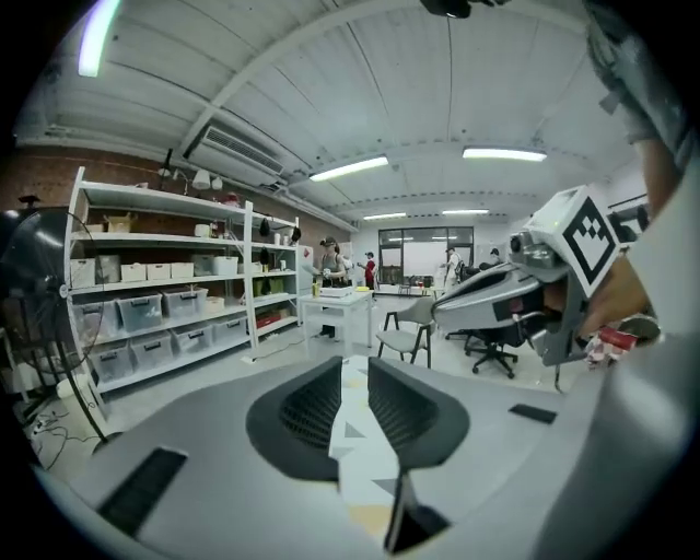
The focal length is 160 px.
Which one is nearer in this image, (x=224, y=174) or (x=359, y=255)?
(x=224, y=174)

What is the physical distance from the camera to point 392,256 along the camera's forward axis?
235.94 inches

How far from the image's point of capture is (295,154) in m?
2.154

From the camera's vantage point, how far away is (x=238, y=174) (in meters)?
1.992

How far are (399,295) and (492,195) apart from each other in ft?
14.173

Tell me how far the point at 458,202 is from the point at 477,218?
2.204 metres

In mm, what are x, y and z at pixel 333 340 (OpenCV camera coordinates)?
(-302, 924, 2368)

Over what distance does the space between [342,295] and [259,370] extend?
4.069 ft

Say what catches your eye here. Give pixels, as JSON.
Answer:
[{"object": "white table", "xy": [338, 307]}]

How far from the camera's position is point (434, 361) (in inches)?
70.48

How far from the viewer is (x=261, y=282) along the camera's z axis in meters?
2.425

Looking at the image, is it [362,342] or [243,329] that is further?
[362,342]

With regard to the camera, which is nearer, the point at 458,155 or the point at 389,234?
the point at 458,155

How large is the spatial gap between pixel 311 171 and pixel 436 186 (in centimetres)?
268.7

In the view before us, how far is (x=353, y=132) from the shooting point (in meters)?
1.766

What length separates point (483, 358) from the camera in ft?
4.888

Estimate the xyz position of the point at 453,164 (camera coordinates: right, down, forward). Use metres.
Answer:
(1.751, -2.009, 2.285)

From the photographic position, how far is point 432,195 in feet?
11.801
